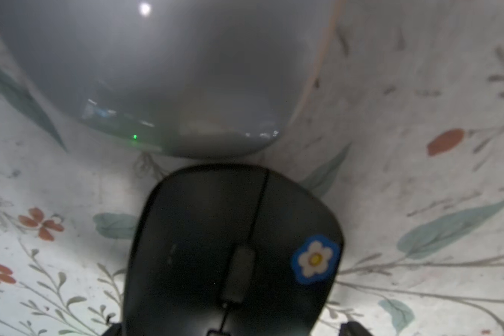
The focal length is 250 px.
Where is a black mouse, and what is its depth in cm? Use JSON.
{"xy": [211, 327], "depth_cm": 7.0}
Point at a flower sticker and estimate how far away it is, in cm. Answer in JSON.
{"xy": [313, 261], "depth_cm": 6.9}
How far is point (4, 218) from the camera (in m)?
0.091
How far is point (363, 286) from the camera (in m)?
0.094
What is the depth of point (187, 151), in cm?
6.6
